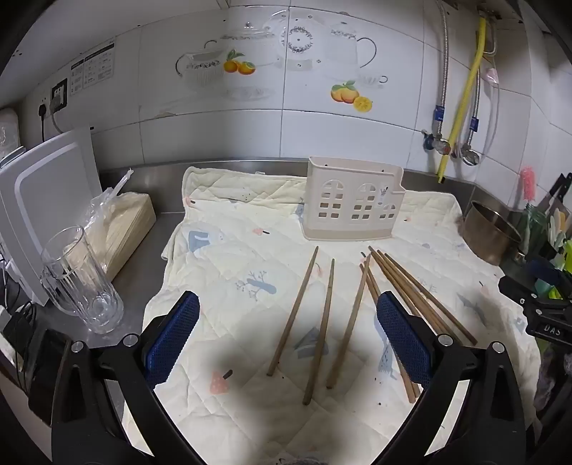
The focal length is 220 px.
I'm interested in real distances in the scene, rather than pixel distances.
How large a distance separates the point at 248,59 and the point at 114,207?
40.0 cm

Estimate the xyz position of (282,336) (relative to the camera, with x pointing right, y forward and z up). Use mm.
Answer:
(-6, 242, -125)

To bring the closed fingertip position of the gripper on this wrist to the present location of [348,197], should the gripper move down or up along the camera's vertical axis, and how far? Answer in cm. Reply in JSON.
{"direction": "up", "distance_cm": 9.2}

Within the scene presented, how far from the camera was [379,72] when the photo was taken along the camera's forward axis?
364mm

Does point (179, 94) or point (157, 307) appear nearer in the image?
point (157, 307)

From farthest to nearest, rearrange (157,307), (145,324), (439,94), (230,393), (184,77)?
(439,94)
(184,77)
(157,307)
(145,324)
(230,393)

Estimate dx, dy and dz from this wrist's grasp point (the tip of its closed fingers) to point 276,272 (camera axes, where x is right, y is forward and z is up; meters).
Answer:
(-0.017, 0.202, -0.028)

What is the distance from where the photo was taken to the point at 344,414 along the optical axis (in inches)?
6.30

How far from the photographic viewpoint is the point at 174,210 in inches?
18.68

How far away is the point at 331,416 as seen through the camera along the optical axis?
0.159 metres

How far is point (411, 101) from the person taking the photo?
402 mm

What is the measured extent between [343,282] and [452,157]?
20.53 inches

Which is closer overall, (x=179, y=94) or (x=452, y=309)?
(x=452, y=309)

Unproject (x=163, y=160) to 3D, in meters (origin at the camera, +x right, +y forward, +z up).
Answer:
(-0.288, 0.435, 0.163)

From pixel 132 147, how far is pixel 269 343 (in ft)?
1.672

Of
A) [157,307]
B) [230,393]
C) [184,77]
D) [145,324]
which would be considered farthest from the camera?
[184,77]

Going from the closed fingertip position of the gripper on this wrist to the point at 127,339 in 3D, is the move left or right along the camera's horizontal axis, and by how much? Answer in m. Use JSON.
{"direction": "left", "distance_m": 0.064}

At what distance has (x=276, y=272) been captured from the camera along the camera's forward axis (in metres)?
0.333

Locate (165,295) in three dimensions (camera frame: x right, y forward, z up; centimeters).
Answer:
(-17.1, 26.3, -9.0)

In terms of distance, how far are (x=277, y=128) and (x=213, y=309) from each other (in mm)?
367

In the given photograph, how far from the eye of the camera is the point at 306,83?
378 mm

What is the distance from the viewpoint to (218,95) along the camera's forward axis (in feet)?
1.229

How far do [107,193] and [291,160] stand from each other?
0.381 m

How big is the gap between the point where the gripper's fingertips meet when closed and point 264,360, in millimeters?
139

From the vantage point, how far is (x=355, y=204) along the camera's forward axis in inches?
14.60

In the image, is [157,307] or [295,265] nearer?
[157,307]

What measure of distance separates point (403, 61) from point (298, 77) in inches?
10.32
